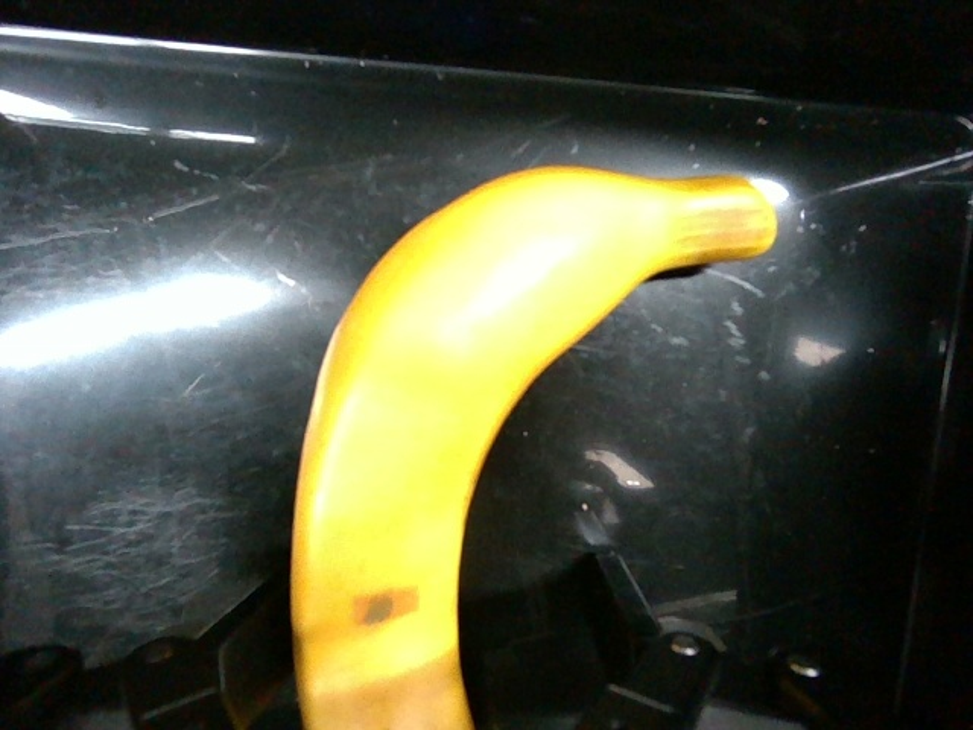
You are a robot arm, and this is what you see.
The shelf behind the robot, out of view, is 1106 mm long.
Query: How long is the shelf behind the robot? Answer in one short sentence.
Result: The shelf behind the robot is 1106 mm long.
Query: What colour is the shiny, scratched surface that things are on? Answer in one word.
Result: Black
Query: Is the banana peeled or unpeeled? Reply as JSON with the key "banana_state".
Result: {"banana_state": "unpeeled"}
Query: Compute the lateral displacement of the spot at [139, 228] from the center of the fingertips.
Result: Left: 0.071 m
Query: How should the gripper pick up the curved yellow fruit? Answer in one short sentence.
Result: Close the jaws gently around the middle of its body, and avoid pulling on its stem.
